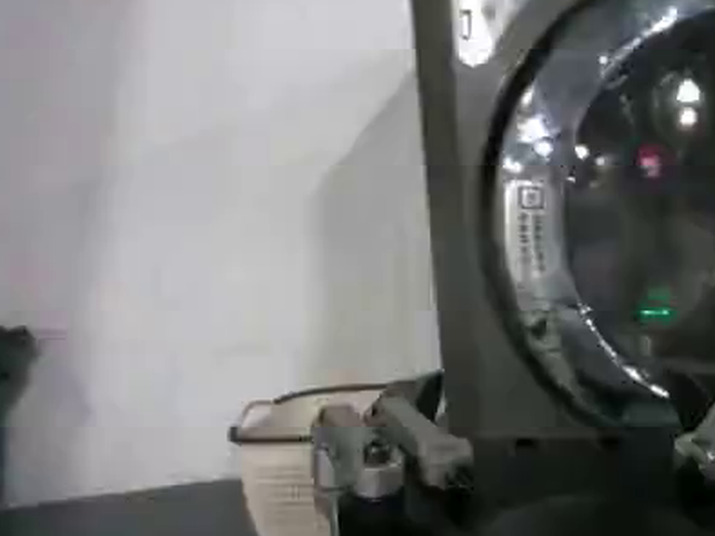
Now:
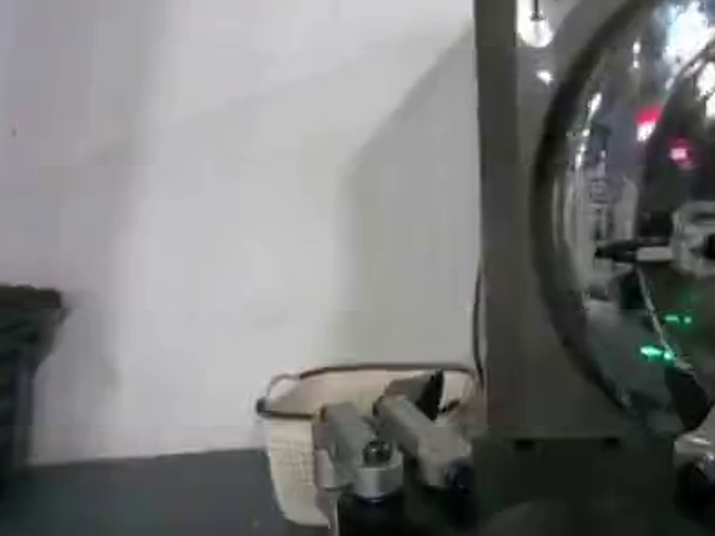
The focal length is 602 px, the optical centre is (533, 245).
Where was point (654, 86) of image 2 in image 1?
[580, 99]
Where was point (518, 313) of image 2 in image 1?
[468, 322]
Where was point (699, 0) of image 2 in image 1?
[623, 16]
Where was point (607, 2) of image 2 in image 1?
[538, 20]
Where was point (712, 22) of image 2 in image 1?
[637, 34]
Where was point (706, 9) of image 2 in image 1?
[631, 22]
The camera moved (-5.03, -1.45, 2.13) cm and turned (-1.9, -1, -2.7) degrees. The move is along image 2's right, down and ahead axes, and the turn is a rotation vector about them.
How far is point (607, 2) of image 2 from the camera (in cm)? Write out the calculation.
Same point in image 1: (538, 20)
Lens distortion: small
Corrected for the turn = (538, 20) rotated by (1.9, 1, 2.7) degrees = (560, -2)
Disparity in x = 560 - 607 = -47 px
Pixels from centre = 560 - 533 = 27 px
Depth = (focal length · move right - pixels from centre · move ahead) / disparity = (602 · (-5.03) - 27 · 2.13) / (-47) = (-3028.06 - 57.51) / (-47) = -3085.57 / (-47) = 65.7 cm
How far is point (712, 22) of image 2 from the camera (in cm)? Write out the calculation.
Same point in image 1: (637, 34)
Lens distortion: small
Corrected for the turn = (637, 34) rotated by (1.9, 1, 2.7) degrees = (660, 16)
Disparity in x = 660 - 712 = -52 px
Pixels from centre = 660 - 533 = 127 px
Depth = (focal length · move right - pixels from centre · move ahead) / disparity = (602 · (-5.03) - 127 · 2.13) / (-52) = (-3028.06 - 270.51) / (-52) = -3298.57 / (-52) = 63.4 cm
